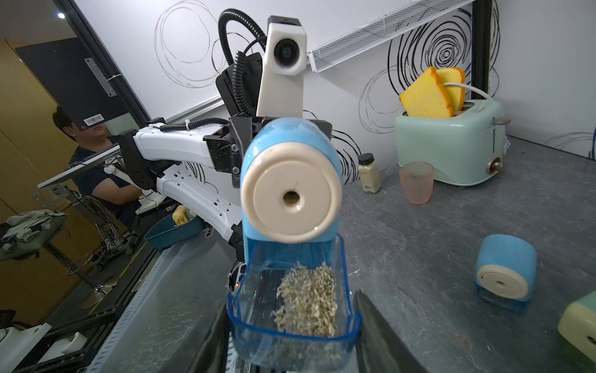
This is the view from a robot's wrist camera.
find the forward offset of the blue pencil sharpener near x=506, y=263 from the fingertips along the approach axis
In millimeters, please. Just the number. -> 142
Which way is the blue pencil sharpener near x=506, y=263 from the gripper, left or right? -> right
